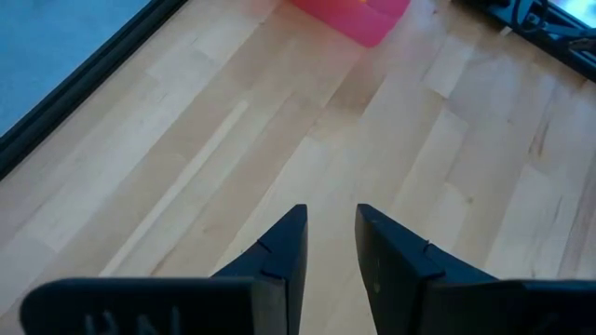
A string stretched from the basket at (354,14) to point (419,247) would measure 43 cm.
Point (67,215) lies at a distance from point (104,314) of about 36 cm.
The 3D distance between point (64,315) and point (214,33) comes to 43 cm.
